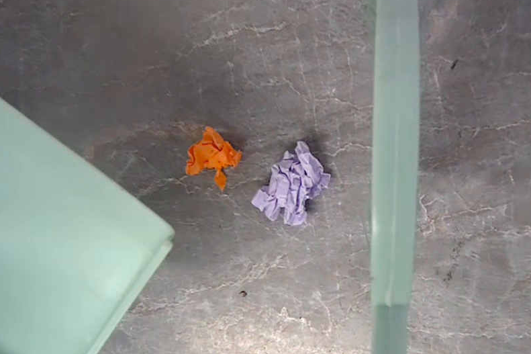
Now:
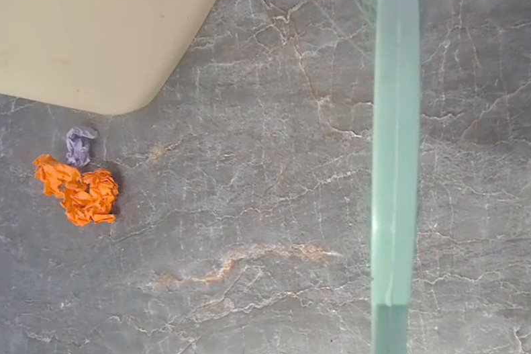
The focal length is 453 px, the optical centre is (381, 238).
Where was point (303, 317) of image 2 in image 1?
[190, 205]
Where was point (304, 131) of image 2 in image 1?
out of view
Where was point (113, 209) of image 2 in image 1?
out of view
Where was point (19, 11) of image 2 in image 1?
out of view
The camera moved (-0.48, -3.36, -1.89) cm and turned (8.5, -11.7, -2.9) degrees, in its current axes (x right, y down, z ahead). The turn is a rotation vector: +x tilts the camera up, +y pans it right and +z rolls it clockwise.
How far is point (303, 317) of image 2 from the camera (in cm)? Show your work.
In image 1: (190, 205)
Lens distortion: small, but non-square pixels can throw off triangulation
Estimated depth ≈ 33.1 cm
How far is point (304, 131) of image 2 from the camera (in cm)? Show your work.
In image 1: out of view, so can't triangulate
Estimated depth ≈ 32.9 cm
